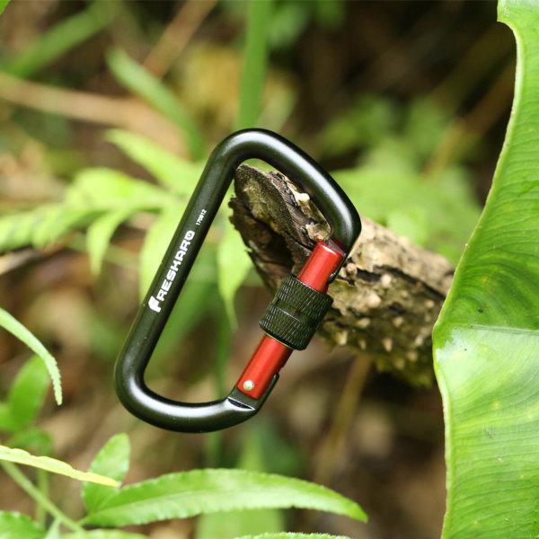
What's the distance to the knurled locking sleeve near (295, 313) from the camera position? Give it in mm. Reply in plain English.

The knurled locking sleeve near (295, 313) is at a depth of 217 millimeters.

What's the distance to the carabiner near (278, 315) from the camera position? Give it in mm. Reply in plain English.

The camera sees the carabiner near (278, 315) at a depth of 218 millimeters.

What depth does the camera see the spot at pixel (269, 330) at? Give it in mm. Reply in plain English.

Looking through the camera, the spot at pixel (269, 330) is about 219 millimeters away.

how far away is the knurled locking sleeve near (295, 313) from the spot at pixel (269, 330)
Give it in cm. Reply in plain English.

Taking depth into account, the spot at pixel (269, 330) and the knurled locking sleeve near (295, 313) are 0.8 centimeters apart.

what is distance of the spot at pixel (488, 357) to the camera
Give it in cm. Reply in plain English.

Measured from the camera, the spot at pixel (488, 357) is 21.3 centimeters away.

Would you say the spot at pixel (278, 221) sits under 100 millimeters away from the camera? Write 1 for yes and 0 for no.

0

